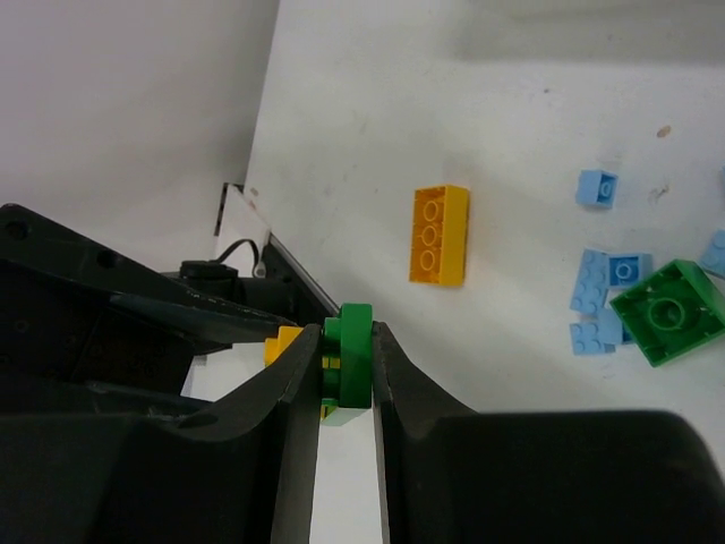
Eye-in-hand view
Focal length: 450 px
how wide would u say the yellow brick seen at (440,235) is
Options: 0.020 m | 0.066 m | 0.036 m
0.036 m
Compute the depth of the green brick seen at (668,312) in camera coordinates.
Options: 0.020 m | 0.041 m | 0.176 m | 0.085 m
0.176 m
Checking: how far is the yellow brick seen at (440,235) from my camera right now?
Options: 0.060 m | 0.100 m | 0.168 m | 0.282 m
0.282 m
